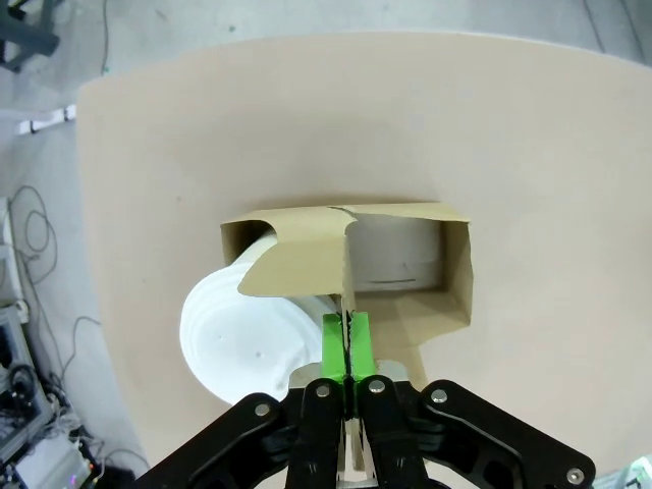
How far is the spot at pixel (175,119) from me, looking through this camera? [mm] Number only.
334
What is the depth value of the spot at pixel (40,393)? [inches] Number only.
56.7
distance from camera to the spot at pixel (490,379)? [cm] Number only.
36.3
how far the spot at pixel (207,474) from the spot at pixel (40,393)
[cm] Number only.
214.5
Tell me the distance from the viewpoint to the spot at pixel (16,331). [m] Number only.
1.373
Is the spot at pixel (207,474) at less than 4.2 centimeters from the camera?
No
